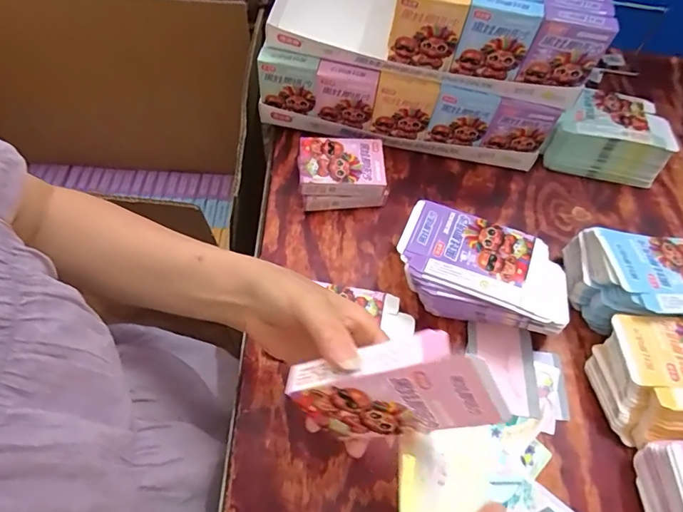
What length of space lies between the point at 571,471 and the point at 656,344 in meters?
0.13

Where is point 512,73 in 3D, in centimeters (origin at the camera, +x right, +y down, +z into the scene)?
(17.3, -18.4, 47.0)

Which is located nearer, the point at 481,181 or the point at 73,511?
the point at 73,511

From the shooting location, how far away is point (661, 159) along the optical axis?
21.42 inches

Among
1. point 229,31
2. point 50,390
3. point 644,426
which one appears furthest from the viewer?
point 229,31

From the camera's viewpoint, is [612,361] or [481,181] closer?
[612,361]

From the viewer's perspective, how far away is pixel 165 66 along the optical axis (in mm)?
830

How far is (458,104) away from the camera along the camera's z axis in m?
0.51

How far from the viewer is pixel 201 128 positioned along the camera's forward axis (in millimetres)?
881

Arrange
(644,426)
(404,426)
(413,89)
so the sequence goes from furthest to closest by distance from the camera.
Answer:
(413,89), (644,426), (404,426)

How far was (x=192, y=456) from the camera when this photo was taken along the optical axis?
0.38 m

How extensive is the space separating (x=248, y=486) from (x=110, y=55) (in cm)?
79.2

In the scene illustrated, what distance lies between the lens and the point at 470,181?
55.9 centimetres

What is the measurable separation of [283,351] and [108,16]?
2.462ft

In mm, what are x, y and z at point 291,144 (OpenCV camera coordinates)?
(-60, -135, 564)

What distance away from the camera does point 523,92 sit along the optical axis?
1.577 ft

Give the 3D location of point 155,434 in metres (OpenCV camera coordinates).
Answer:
(-0.147, 0.141, 0.368)

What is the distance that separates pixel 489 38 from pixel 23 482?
18.80 inches

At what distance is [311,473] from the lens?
0.39m

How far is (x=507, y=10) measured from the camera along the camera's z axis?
1.379 feet

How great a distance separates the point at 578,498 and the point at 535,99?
378 millimetres

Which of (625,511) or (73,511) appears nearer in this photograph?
(73,511)

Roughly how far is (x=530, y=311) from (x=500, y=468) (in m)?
0.13
